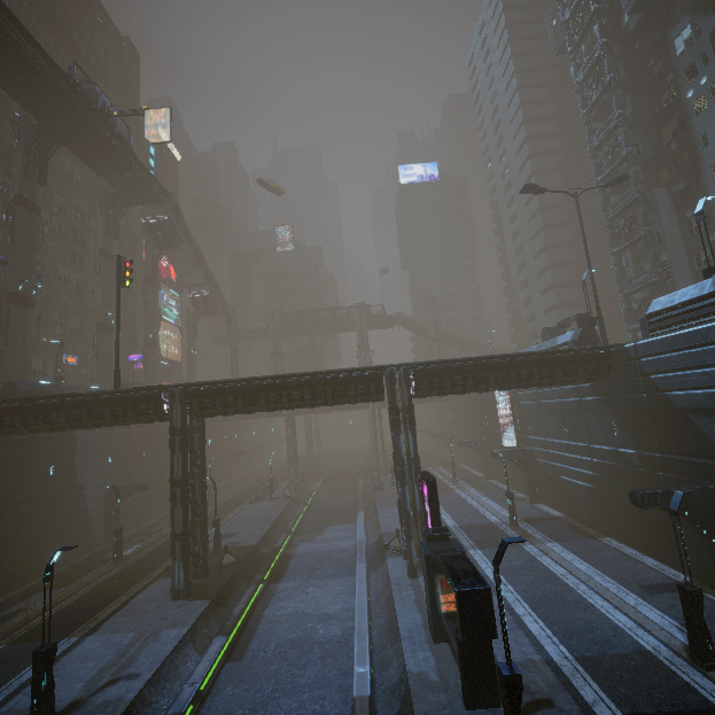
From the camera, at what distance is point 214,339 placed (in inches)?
2781

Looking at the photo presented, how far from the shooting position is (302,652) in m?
17.0

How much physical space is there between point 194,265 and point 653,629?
60.9 meters

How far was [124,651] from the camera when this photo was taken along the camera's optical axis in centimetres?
1639

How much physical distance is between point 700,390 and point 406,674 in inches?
685

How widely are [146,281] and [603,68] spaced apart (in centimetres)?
6159

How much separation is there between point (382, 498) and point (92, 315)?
148 feet

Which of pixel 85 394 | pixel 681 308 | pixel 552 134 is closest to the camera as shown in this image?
pixel 681 308

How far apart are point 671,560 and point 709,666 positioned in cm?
876

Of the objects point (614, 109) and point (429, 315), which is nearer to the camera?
point (614, 109)

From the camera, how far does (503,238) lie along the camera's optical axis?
68666 millimetres

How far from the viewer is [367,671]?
561 inches

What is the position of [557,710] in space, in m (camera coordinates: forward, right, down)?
(11.32, 6.09, 10.79)

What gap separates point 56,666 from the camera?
15751 mm

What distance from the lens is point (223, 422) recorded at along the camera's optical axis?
63.6m

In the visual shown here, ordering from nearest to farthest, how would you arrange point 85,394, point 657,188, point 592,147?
point 85,394 < point 657,188 < point 592,147

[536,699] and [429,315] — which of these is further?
[429,315]

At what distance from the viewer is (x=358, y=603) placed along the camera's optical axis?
63.8 feet

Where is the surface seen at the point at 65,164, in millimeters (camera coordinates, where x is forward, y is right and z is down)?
(47368, -37925, -25050)

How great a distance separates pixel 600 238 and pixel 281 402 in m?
56.9

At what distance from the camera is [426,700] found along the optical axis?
12159 millimetres

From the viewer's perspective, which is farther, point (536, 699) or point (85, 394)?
point (85, 394)

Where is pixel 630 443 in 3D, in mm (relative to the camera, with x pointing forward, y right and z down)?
(21684, 16026, 5061)
